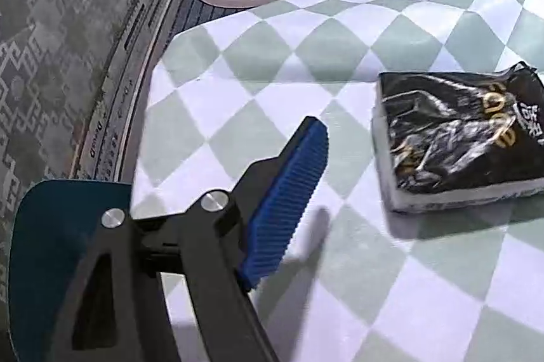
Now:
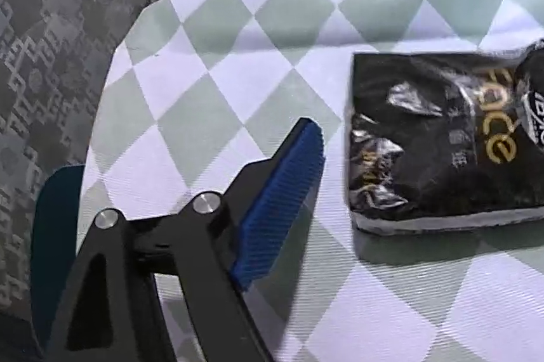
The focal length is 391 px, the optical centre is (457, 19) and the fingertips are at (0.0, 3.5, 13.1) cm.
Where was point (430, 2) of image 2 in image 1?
[448, 50]
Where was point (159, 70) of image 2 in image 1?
[204, 93]
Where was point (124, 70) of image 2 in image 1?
[167, 91]
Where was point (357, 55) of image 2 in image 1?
[382, 74]
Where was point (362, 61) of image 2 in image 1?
[388, 79]
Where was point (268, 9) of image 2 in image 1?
[307, 47]
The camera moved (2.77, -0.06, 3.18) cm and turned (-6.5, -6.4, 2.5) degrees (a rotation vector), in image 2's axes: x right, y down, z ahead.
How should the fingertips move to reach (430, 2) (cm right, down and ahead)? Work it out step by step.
Same point in image 1: (448, 50)
Lens distortion: small
Corrected for the turn = (448, 50) rotated by (6.5, 6.4, -2.5) degrees = (492, 5)
Parallax in x = 492 − 430 = 62 px
Pixels from centre = 492 − 457 = 35 px
Depth = (focal length × move right − pixels from centre × move ahead) / parallax = (391 × 2.77 − 35 × 3.18) / 62 = (1083.07 − 111.3) / 62 = 971.77 / 62 = 15.7 cm
Right of the camera = (x − centre x) × depth / focal length = (430 − 457) × 15.7 / 391 = -1.1 cm
Down from the camera = (y − centre y) × depth / focal length = (2 − 19) × 15.7 / 391 = -0.7 cm
From the fingertips = (right, down, depth) − fingertips = (-1.1, -0.7, 15.7) − (0.0, 3.5, 13.1) = (-1.1, -4.2, 2.6) cm
If I closed now, would that point be between the fingertips? no
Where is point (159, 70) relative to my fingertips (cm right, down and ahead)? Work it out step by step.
Same point in image 1: (204, 93)
Lens distortion: too large to triangulate
Depth by eye ≈ 12.0 cm
Right of the camera ≈ -11.7 cm
Down from the camera ≈ 2.0 cm
From the fingertips = (right, down, depth) − fingertips = (-11.7, 2.0, 12.0) − (0.0, 3.5, 13.1) = (-11.7, -1.5, -1.1) cm
If I closed now, would that point be between the fingertips? no
